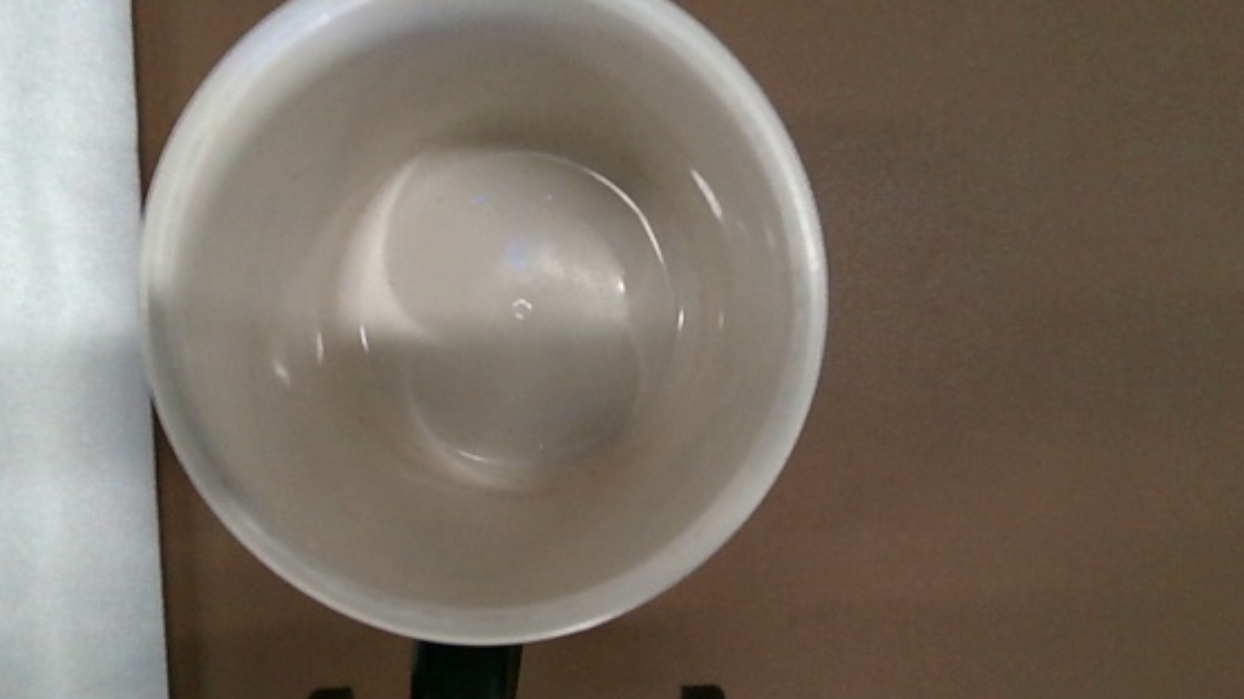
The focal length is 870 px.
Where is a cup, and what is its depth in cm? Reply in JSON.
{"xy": [487, 275], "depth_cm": 19.9}
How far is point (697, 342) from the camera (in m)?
0.193
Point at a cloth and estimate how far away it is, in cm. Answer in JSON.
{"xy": [12, 666], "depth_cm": 21.3}
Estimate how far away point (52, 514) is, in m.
0.210
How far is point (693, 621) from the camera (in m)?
0.211
